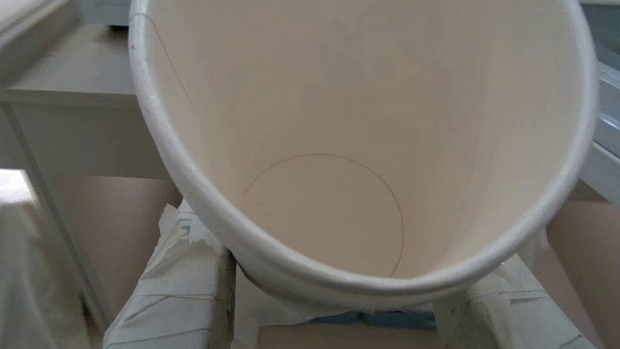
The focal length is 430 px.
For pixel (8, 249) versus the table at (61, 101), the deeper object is pixel (8, 249).
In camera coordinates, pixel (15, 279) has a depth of 675 mm.
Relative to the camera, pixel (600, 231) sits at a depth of 811 mm.
